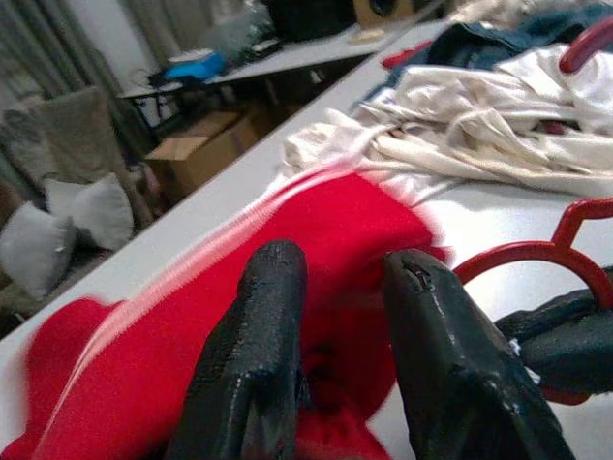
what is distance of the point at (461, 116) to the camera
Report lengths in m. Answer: 0.466 m
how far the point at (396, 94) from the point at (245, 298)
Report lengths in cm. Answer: 56.7 cm
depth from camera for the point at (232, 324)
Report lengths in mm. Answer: 67 mm
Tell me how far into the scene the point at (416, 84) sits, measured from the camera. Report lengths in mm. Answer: 552 mm
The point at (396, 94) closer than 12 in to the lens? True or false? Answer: False
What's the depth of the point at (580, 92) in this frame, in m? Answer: 0.423 m
